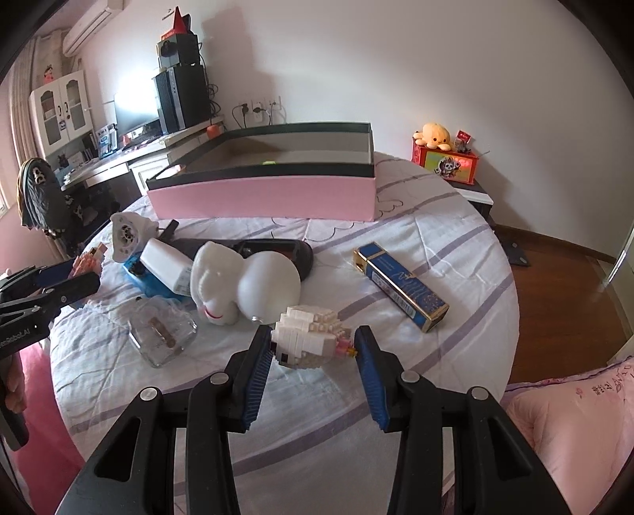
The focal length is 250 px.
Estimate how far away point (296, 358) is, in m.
0.105
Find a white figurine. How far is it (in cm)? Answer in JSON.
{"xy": [262, 283], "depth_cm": 13.5}
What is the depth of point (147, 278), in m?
0.163
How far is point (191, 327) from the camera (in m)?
0.145
